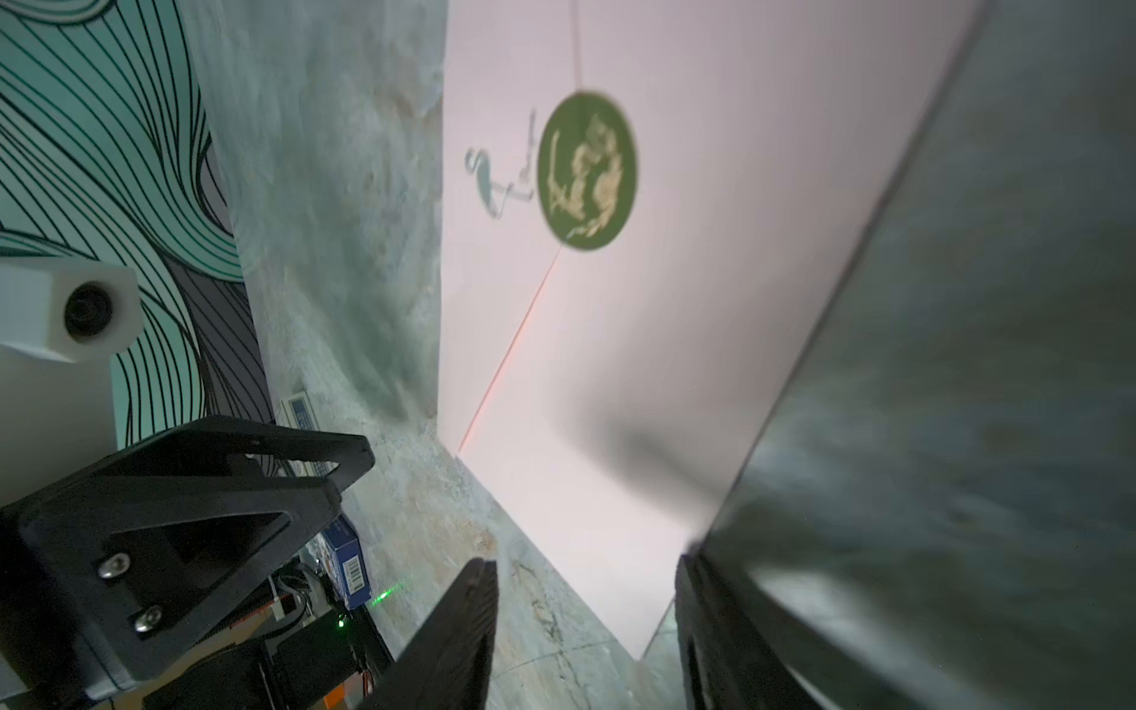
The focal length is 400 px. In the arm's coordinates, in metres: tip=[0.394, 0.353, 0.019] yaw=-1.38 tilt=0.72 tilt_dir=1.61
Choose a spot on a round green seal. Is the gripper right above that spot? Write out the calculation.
Round green seal: at (586, 161)
Where the gripper would land: (625, 532)
Gap right in the picture ≈ -0.016 m
Gap up in the picture ≈ 0.086 m
Picture right, in the arm's axes = (cos(yaw), sin(yaw)) = (cos(-1.38), sin(-1.38)) = (0.190, -0.982)
Picture up, in the arm's axes = (-sin(yaw), cos(yaw)) = (0.982, 0.190)
Move = gap right · picture right + gap up · picture up = -0.016 · (0.190, -0.982) + 0.086 · (0.982, 0.190) = (0.081, 0.032) m
Goal = tip + move = (0.394, 0.353) + (0.081, 0.032) = (0.475, 0.385) m
Distance to move = √(0.081² + 0.032²) = 0.087 m
Lined up (within 0.02 m)? 0.087 ≥ 0.02, so no
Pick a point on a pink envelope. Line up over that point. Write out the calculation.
Pink envelope: at (621, 353)
Where the gripper would land: (625, 532)
Gap right in the picture ≈ -0.004 m
Gap up in the picture ≈ 0.047 m
Picture right, in the arm's axes = (cos(yaw), sin(yaw)) = (cos(-1.38), sin(-1.38)) = (0.190, -0.982)
Picture up, in the arm's axes = (-sin(yaw), cos(yaw)) = (0.982, 0.190)
Move = gap right · picture right + gap up · picture up = -0.004 · (0.190, -0.982) + 0.047 · (0.982, 0.190) = (0.045, 0.013) m
Goal = tip + move = (0.394, 0.353) + (0.045, 0.013) = (0.439, 0.366) m
Distance to move = √(0.045² + 0.013²) = 0.047 m
Lined up to begin with (within 0.02 m)? 0.047 ≥ 0.02, so no
